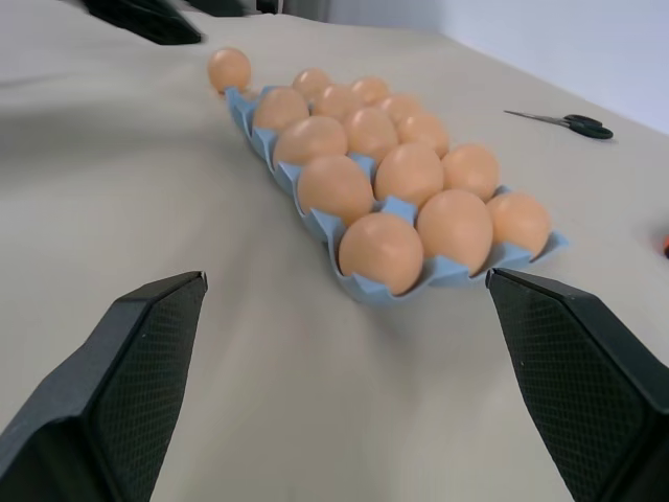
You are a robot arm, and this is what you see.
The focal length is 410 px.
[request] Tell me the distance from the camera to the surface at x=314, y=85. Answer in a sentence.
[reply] The depth is 33.2 cm.
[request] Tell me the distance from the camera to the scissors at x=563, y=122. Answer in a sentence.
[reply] The depth is 50.8 cm.
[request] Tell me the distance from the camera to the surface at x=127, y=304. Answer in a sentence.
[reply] The depth is 7.2 cm.
